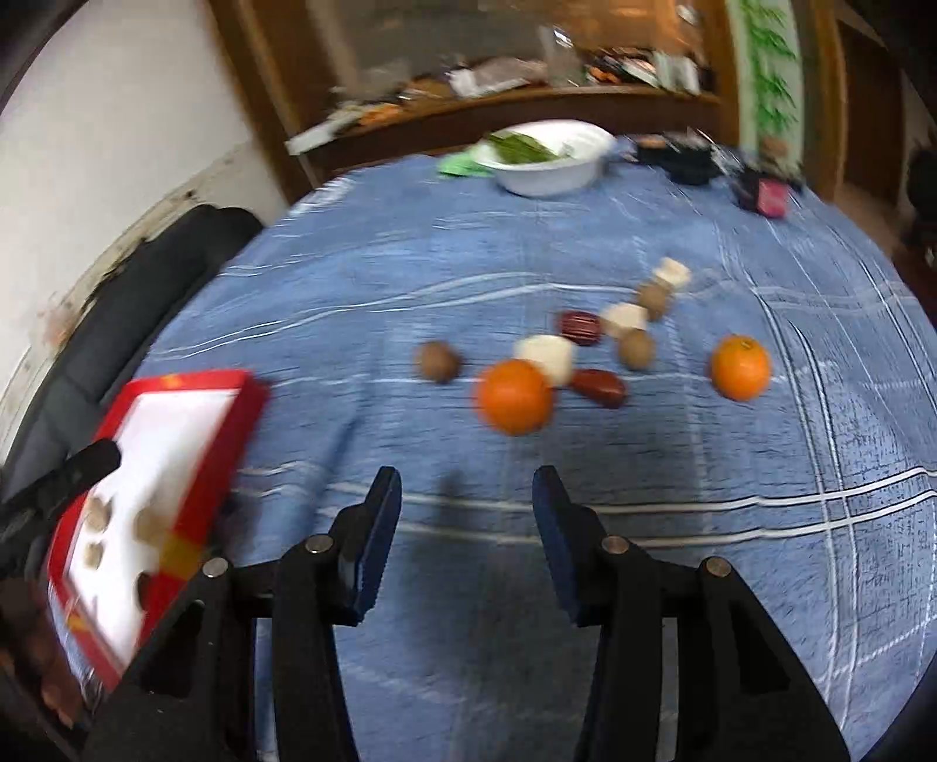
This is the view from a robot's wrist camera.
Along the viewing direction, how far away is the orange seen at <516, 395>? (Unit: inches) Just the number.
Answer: 5.6
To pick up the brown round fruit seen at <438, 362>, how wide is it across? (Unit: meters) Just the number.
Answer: 0.024
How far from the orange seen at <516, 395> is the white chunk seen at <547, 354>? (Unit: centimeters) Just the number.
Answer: 3.5
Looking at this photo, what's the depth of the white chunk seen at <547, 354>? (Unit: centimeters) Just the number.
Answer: 16.6
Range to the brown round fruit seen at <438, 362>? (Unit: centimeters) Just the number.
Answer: 18.0
